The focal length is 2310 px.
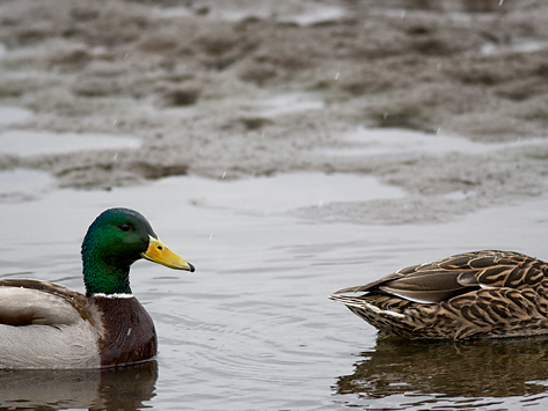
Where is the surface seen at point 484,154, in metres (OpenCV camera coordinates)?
(2.05, -0.50, 22.49)

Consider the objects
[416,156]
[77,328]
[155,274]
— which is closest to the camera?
[77,328]

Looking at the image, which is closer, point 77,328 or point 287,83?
point 77,328

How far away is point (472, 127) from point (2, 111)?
549 centimetres

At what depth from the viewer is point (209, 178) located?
72.1ft

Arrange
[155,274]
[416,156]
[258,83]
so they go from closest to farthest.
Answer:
[155,274] → [416,156] → [258,83]

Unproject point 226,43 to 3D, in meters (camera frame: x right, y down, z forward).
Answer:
(-0.61, -2.07, 29.41)

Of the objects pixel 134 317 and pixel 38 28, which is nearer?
pixel 134 317

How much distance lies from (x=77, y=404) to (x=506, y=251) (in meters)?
3.92

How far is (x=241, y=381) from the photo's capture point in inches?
521

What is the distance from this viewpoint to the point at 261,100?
2625 centimetres

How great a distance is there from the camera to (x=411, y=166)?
2207 cm

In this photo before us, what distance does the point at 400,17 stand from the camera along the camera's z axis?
30.7m

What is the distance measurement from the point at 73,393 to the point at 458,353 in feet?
8.88

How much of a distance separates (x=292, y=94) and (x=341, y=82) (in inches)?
24.8

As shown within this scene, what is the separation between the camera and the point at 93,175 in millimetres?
22031

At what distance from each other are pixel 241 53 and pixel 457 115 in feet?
15.3

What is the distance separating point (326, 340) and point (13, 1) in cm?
2034

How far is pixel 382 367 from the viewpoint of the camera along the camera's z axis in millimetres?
14046

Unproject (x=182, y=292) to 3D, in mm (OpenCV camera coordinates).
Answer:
(-665, 631, 16752)

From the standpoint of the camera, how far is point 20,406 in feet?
42.1

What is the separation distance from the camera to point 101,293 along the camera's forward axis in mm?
14802

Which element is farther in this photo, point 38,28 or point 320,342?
point 38,28
